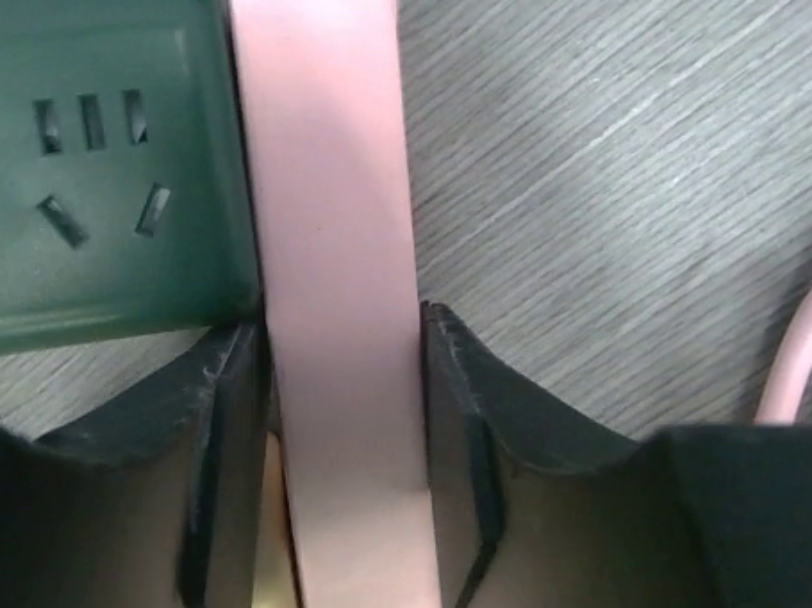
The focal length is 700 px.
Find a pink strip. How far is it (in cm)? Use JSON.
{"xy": [314, 25], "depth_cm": 11.0}
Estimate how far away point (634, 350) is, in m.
0.162
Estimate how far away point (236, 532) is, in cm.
7.7
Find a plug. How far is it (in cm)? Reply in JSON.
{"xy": [45, 132], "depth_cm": 9.9}
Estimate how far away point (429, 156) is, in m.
0.157
